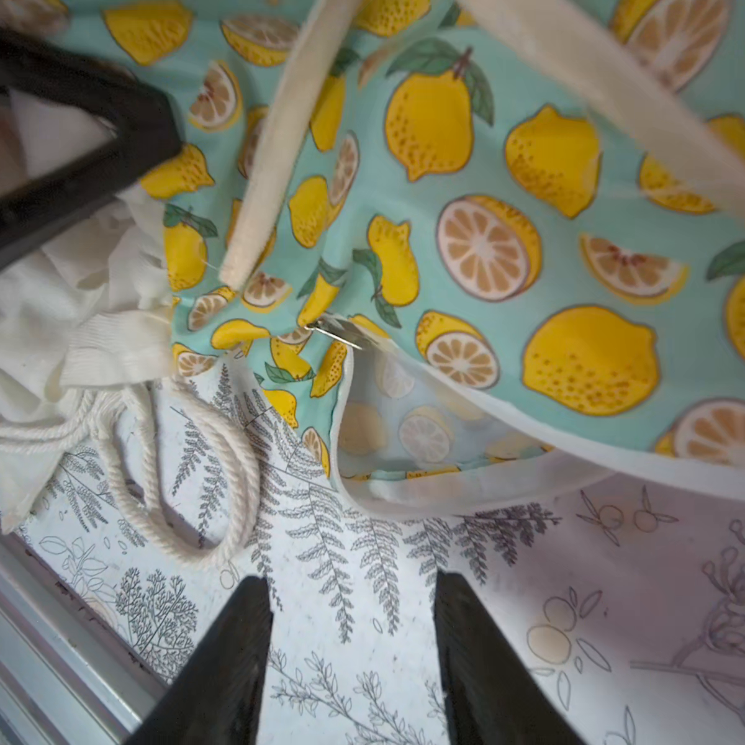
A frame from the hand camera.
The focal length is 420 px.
<question>Is the lemon pillowcase left or right of the gripper, and by how much?
[a] right: 2.7 centimeters [b] left: 2.7 centimeters</question>
<answer>[a] right: 2.7 centimeters</answer>
<question>Lateral shift needed to align the end effector with the cream strap located at (x=565, y=48)?
[a] right: 4.2 centimeters [b] left: 4.2 centimeters</question>
<answer>[a] right: 4.2 centimeters</answer>
<question>In the gripper's frame, where vertically is the cream strap located at (x=565, y=48) compared with the gripper's line of pointing?
[a] up: 10.4 centimeters [b] down: 10.4 centimeters</question>
<answer>[a] up: 10.4 centimeters</answer>
